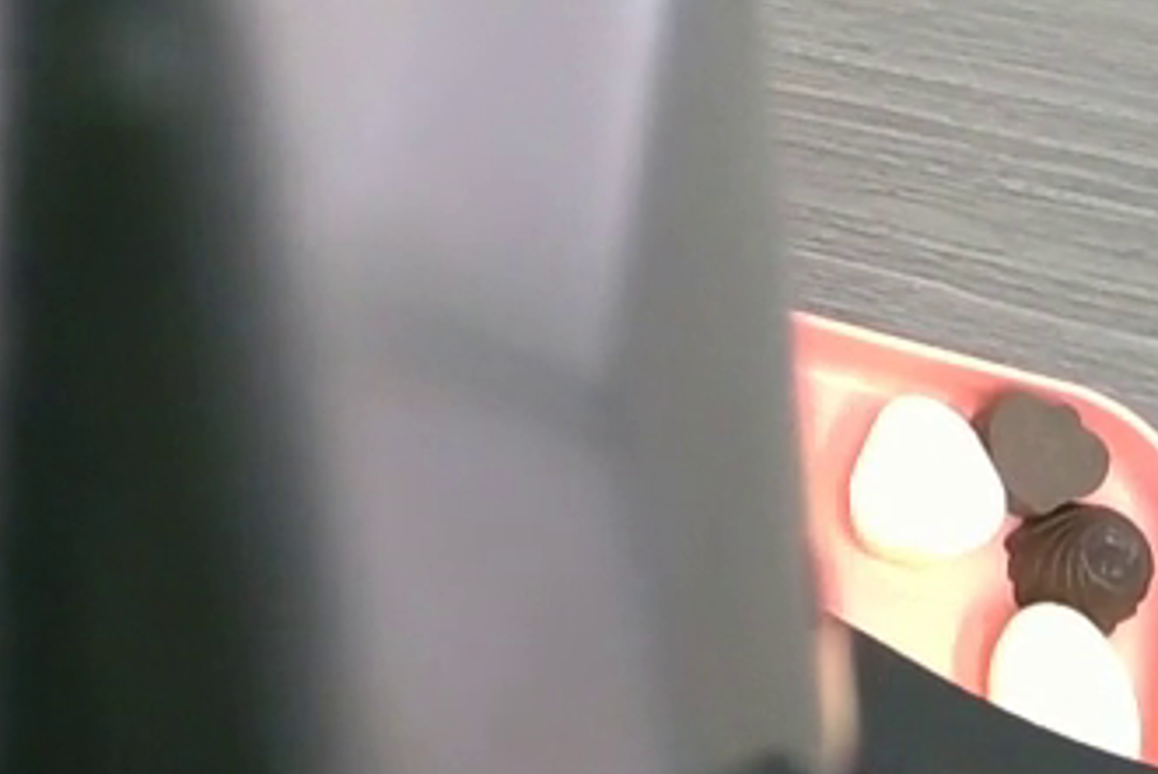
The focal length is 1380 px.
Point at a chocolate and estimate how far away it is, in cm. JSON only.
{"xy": [1079, 558], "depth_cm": 28.0}
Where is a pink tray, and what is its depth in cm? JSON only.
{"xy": [939, 614], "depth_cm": 29.1}
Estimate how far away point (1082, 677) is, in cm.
27.2
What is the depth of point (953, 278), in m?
0.321
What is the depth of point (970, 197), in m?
0.328
